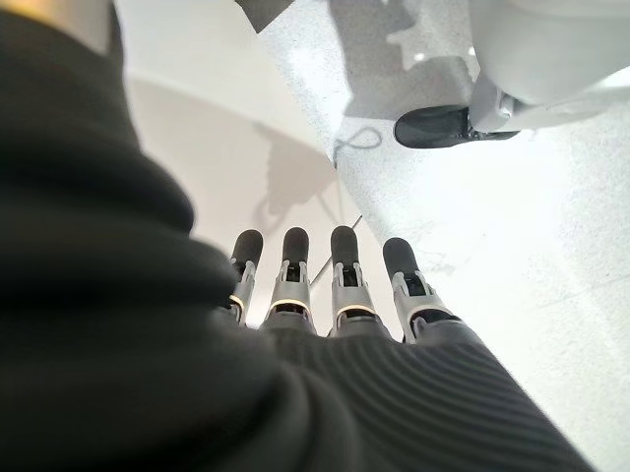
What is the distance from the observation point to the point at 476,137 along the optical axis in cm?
46.3

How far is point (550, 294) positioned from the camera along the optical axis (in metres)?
0.51

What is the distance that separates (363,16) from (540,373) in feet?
2.41

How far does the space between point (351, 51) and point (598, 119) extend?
1.299 ft

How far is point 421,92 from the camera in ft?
1.64

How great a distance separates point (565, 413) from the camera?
555 mm

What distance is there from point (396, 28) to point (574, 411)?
78.7 cm

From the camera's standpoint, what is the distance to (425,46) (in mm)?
480

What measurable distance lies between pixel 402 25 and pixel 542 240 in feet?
1.43

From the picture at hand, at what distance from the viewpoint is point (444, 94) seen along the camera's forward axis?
1.602 feet

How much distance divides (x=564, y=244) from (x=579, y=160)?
137 millimetres

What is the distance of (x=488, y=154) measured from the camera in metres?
0.49

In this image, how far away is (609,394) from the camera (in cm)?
52.0

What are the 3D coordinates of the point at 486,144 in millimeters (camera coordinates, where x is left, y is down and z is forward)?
(-329, -157, 488)

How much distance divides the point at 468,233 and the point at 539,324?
8.51 inches

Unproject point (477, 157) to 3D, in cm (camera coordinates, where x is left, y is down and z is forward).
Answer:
(-31.9, -13.6, 49.6)

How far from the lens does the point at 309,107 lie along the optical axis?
0.56 metres

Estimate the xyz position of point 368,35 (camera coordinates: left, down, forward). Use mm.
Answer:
(-136, -348, 503)
